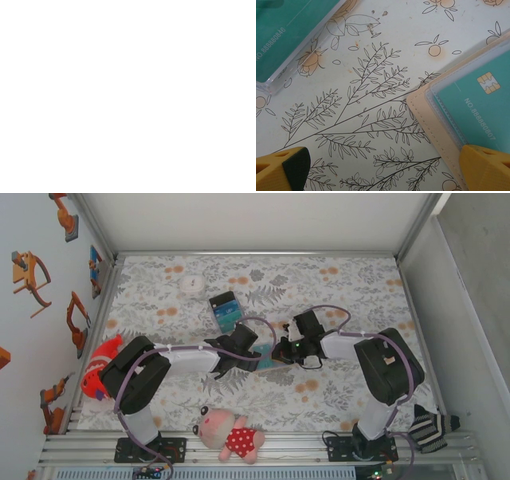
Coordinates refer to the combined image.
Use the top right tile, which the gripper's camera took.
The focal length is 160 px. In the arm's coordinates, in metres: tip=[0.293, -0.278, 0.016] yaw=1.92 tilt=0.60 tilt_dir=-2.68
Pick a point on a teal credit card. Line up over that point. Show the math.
Teal credit card: at (478, 100)
Where the gripper would land: (385, 150)
Offset right in the image: about 0.058 m
Offset up in the image: about 0.031 m
Image right, in the arm's axes = (cos(yaw), sin(yaw)) = (cos(1.92), sin(1.92)) = (-0.342, 0.940)
Image up, in the arm's axes = (-sin(yaw), cos(yaw)) = (-0.940, -0.342)
Move = offset right * image right + offset up * image up = 0.058 * (-0.342, 0.940) + 0.031 * (-0.940, -0.342) = (-0.049, 0.044) m
Goal = tip + move = (0.293, -0.278) + (-0.049, 0.044) = (0.244, -0.234) m
Length of the move = sqrt((-0.049)^2 + 0.044^2) = 0.066 m
Lined up to begin with (within 0.02 m)? 0.066 >= 0.02, so no
